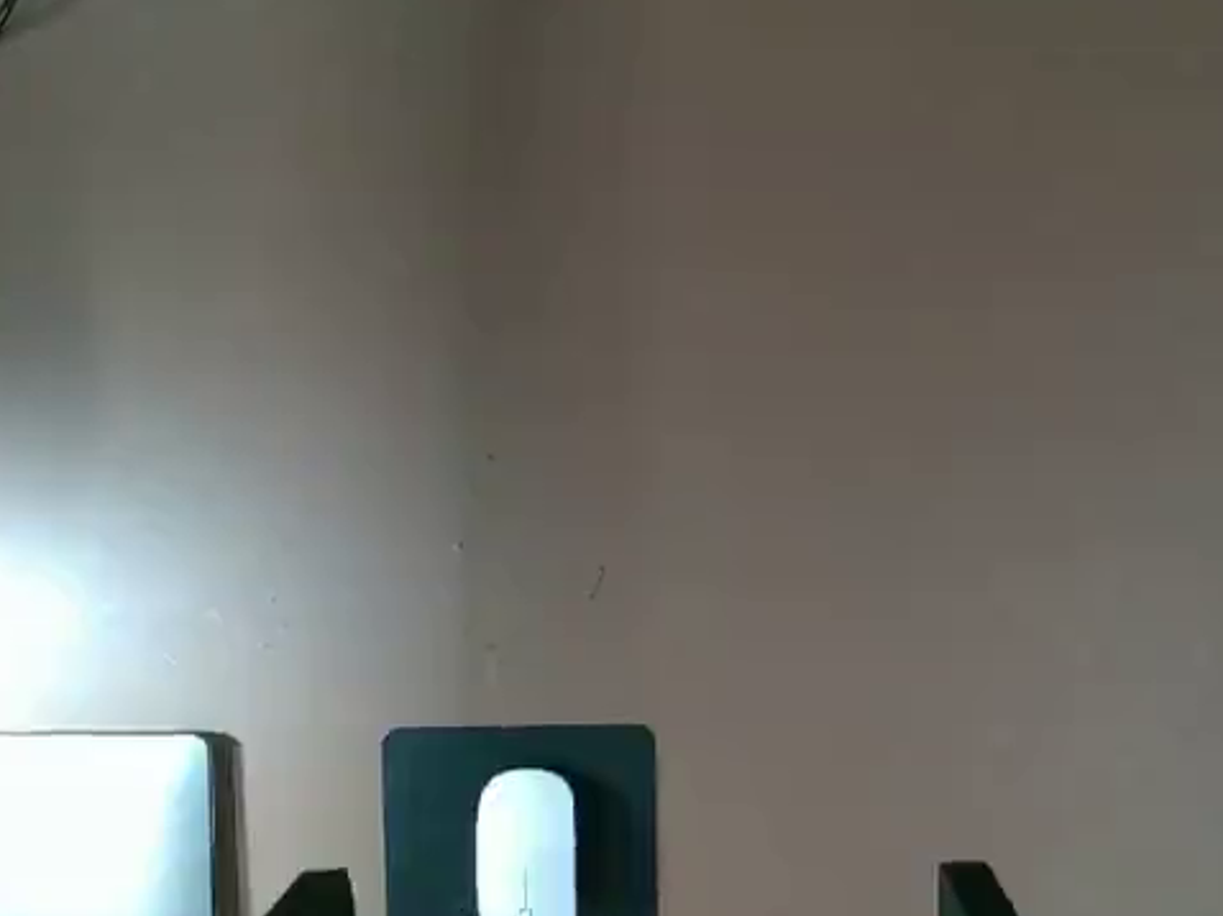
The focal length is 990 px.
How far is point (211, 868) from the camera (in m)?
0.587
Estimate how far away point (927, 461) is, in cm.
58.9
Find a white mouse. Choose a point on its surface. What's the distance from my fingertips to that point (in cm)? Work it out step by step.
Where the fingertips would meet: at (655, 871), depth ≈ 15.6 cm
White mouse: at (528, 802), depth ≈ 56.6 cm
Ahead = object depth - fingertip depth = 56.6 - 15.6 = 41.0 cm
Right of the fingertips ≈ -9.5 cm
Down from the fingertips ≈ 10.5 cm
Total distance = √(ahead² + right² + down²) = √(41.0² + (-9.5)² + 10.5²) = 43.4 cm
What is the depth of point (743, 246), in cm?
58.2
